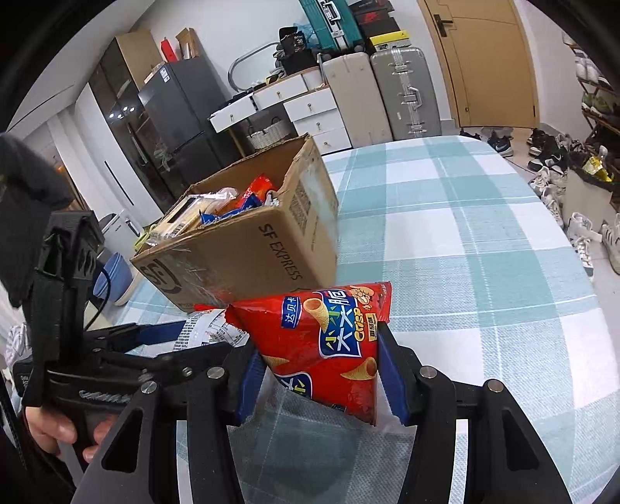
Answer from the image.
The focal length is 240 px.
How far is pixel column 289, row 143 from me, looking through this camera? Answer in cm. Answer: About 28 centimetres
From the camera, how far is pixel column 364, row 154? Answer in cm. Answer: About 48 centimetres
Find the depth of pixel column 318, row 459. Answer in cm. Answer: About 13 centimetres
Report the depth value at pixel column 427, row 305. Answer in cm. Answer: About 19 centimetres
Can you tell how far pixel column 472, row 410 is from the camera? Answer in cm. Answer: About 6 centimetres
